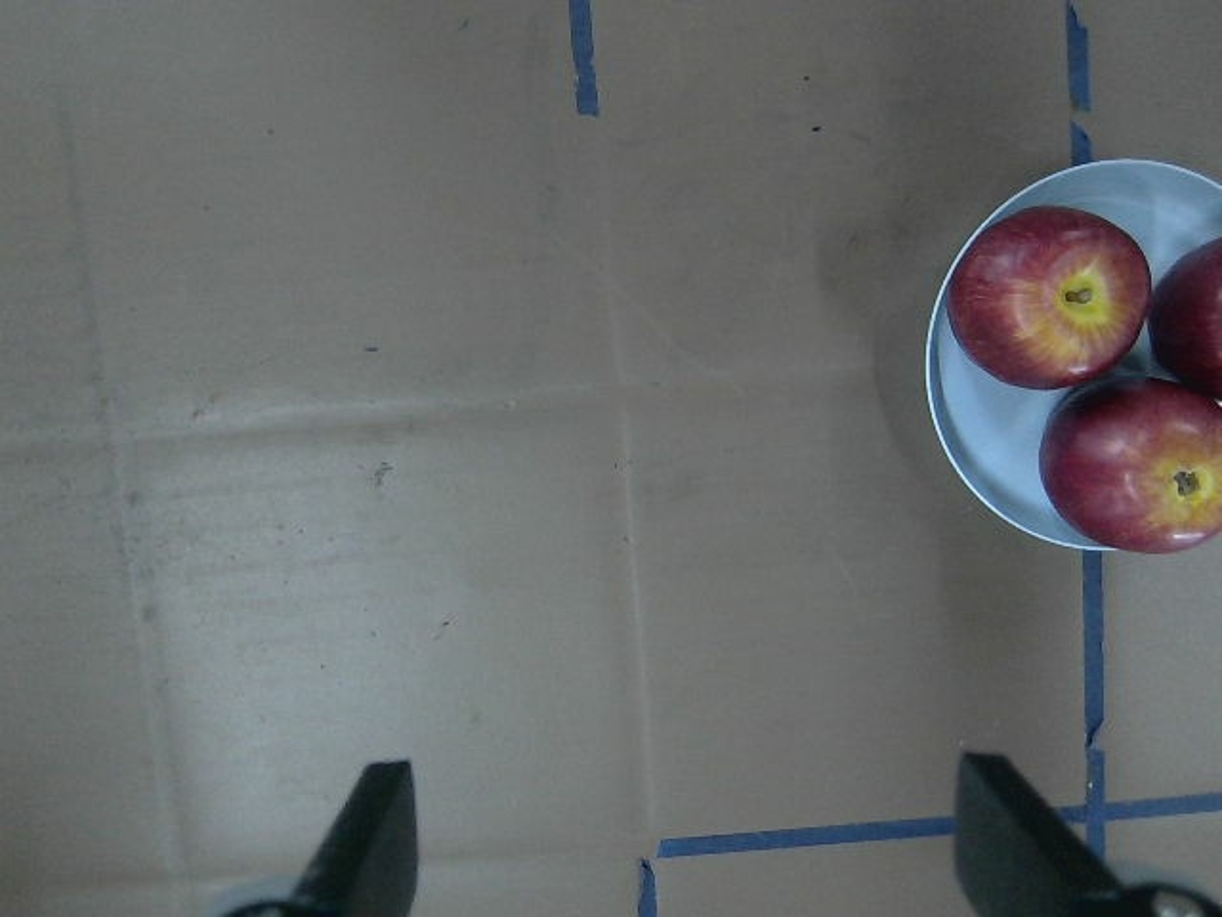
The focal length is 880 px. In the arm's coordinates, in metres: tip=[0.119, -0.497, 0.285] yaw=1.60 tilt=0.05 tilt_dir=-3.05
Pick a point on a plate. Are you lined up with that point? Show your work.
Plate: at (990, 421)
Going straight down, the gripper lands at: (644, 552)
Offset right in the image ≈ 0.166 m
Offset up in the image ≈ 0.062 m
Image right, in the arm's axes = (cos(yaw), sin(yaw)) = (cos(1.60), sin(1.60)) = (-0.029, 1.000)
Image up, in the arm's axes = (-sin(yaw), cos(yaw)) = (-1.000, -0.029)
Move = offset right · image right + offset up · image up = 0.166 · (-0.029, 1.000) + 0.062 · (-1.000, -0.029) = (-0.067, 0.164) m
Target = tip + move = (0.119, -0.497) + (-0.067, 0.164) = (0.052, -0.333) m
Length of the move = √((-0.067)² + 0.164²) = 0.177 m
Lined up (within 0.02 m)? 0.177 ≥ 0.02, so no
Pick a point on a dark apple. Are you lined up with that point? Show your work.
Dark apple: at (1186, 304)
Going straight down, the gripper lands at: (644, 552)
Offset right in the image ≈ 0.236 m
Offset up in the image ≈ 0.111 m
Image right, in the arm's axes = (cos(yaw), sin(yaw)) = (cos(1.60), sin(1.60)) = (-0.029, 1.000)
Image up, in the arm's axes = (-sin(yaw), cos(yaw)) = (-1.000, -0.029)
Move = offset right · image right + offset up · image up = 0.236 · (-0.029, 1.000) + 0.111 · (-1.000, -0.029) = (-0.118, 0.233) m
Target = tip + move = (0.119, -0.497) + (-0.118, 0.233) = (0.001, -0.264) m
Length of the move = √((-0.118)² + 0.233²) = 0.261 m
Lined up (within 0.02 m)? 0.261 ≥ 0.02, so no
